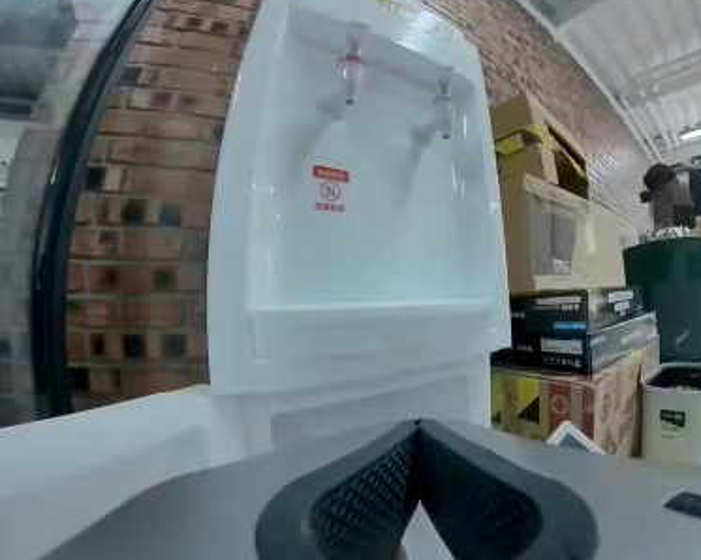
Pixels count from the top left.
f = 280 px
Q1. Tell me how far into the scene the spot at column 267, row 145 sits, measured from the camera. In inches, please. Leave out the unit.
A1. 9.0

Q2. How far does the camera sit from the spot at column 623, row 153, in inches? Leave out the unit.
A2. 67.5

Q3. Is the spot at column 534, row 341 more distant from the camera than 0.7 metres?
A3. No

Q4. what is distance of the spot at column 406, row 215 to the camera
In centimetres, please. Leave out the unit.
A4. 28.4

